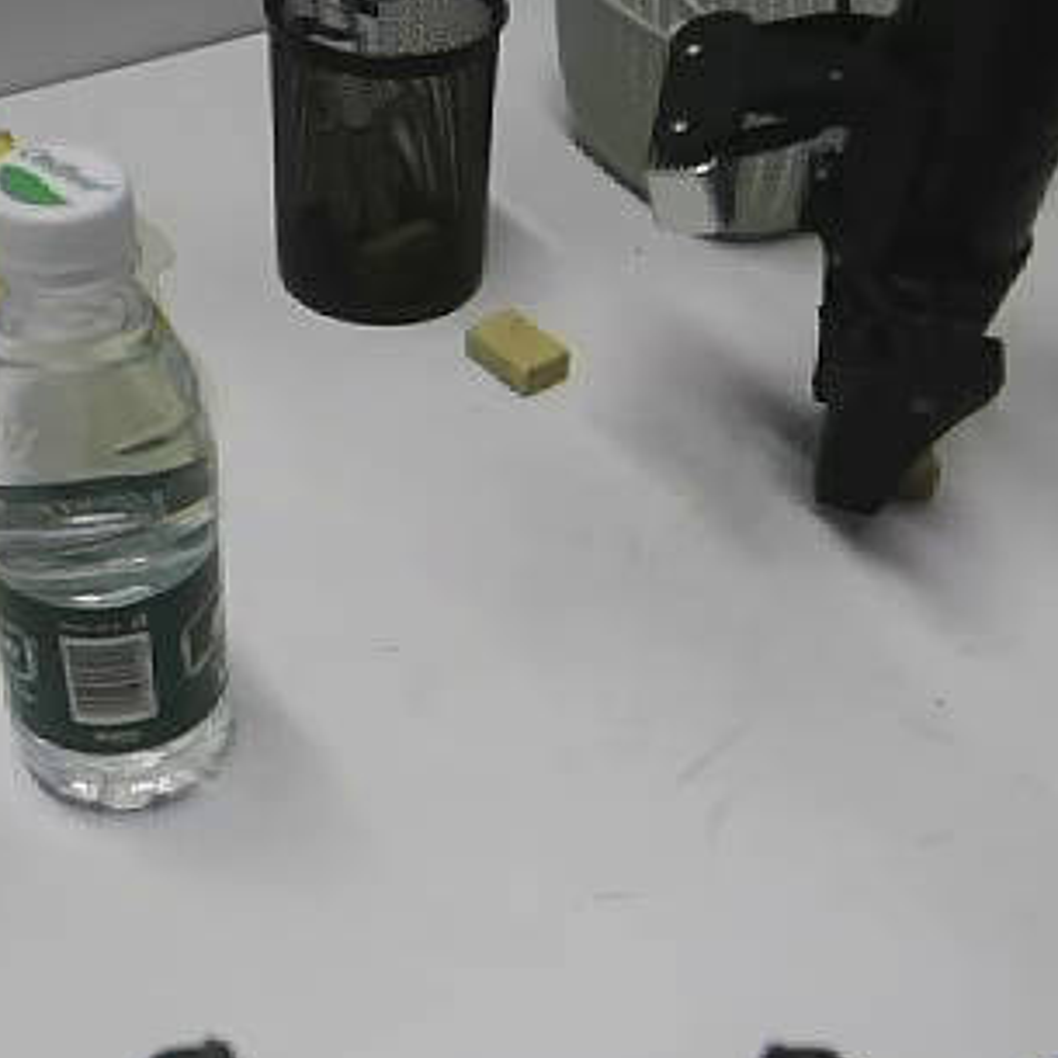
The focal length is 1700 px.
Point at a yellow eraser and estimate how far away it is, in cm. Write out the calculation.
Position in the image: (511, 348)
Edges: (479, 323), (556, 382)
Size in pixels = √((556 - 479)² + (382 - 323)²) = 97 px
Physical size ≈ 3.5 cm
Depth = focal length · physical size / size in pixels = 1700 · 3.5 / 97 = 61.3 cm
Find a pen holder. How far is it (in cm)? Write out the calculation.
Position in the image: (379, 116)
Edges: (275, 138), (490, 138)
Size in pixels = 490 - 275 = 215 px
Physical size ≈ 7.4 cm
Depth = focal length · physical size / size in pixels = 1700 · 7.4 / 215 = 58.5 cm
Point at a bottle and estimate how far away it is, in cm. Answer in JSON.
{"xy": [88, 452], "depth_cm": 37.2}
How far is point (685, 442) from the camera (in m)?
0.575
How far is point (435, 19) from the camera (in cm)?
59.3
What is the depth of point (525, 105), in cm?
73.1
